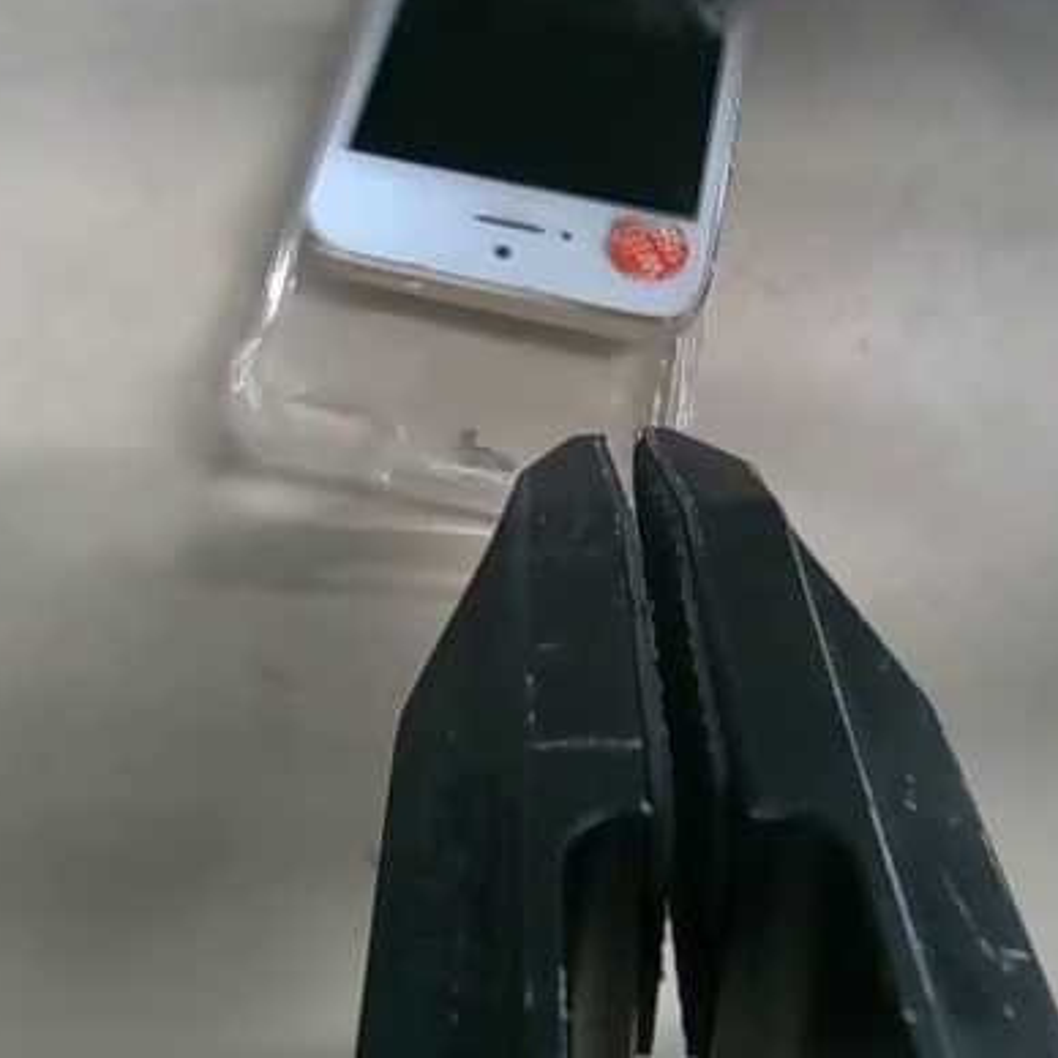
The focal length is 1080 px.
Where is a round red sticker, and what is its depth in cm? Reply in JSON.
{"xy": [647, 252], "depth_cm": 15.1}
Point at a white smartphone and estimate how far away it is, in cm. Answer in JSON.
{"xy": [527, 137], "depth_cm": 15.7}
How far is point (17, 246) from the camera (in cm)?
15.5
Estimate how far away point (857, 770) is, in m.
0.060
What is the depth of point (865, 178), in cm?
17.2
